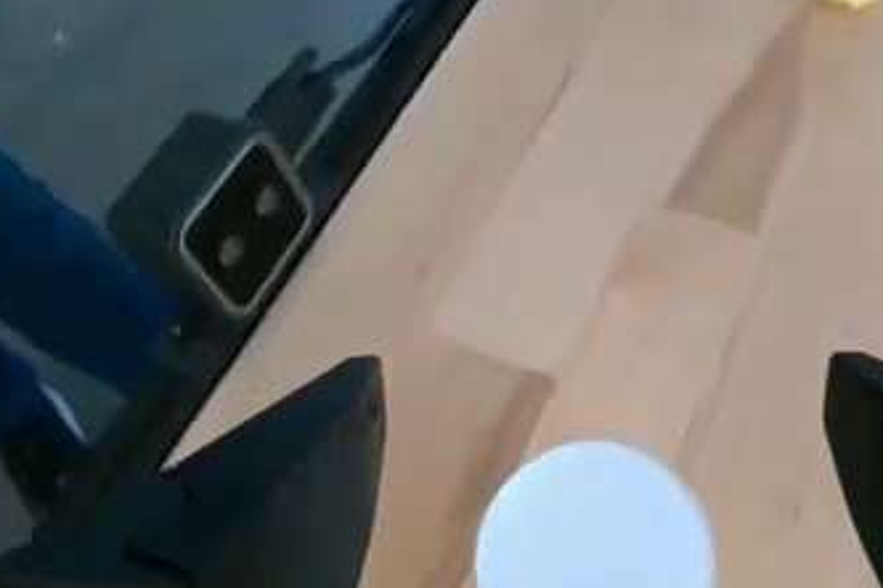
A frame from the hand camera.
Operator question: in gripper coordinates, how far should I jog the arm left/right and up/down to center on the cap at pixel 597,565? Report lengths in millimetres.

right by 1mm and down by 56mm

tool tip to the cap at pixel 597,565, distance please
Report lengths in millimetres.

64mm

